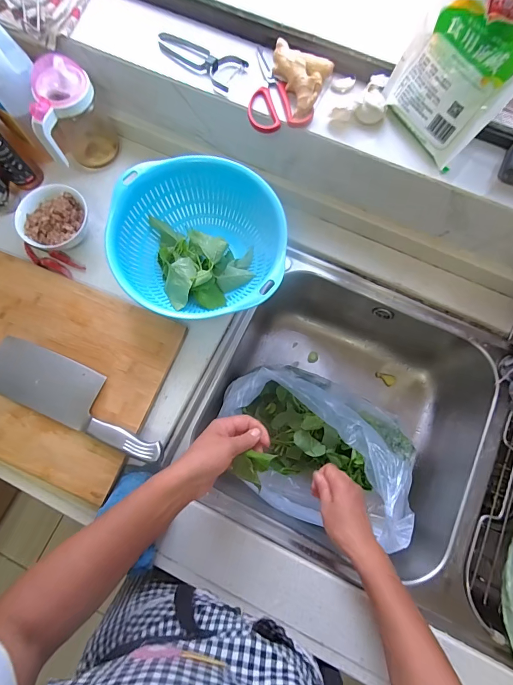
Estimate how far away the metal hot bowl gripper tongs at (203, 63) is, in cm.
51.9
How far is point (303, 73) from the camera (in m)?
0.47
